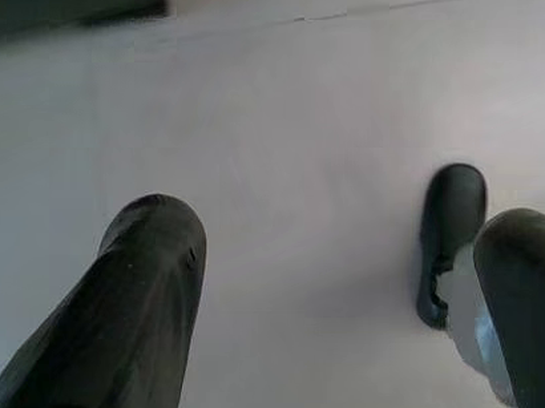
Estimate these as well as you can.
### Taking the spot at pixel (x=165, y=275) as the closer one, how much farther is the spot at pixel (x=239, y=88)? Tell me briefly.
Approximately 22.3 inches.

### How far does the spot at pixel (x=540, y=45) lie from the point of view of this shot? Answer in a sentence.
The camera is 23.3 inches from the spot at pixel (x=540, y=45).

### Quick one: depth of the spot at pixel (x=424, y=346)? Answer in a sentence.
It's 25.0 inches away.

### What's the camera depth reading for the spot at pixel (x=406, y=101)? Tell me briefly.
Somewhere near 24.3 inches.

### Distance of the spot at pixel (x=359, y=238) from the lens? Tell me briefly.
About 25.0 inches.

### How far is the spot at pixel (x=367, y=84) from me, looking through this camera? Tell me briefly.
24.5 inches.

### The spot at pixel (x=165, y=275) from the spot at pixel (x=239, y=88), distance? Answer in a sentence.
The distance is about 23.0 inches.

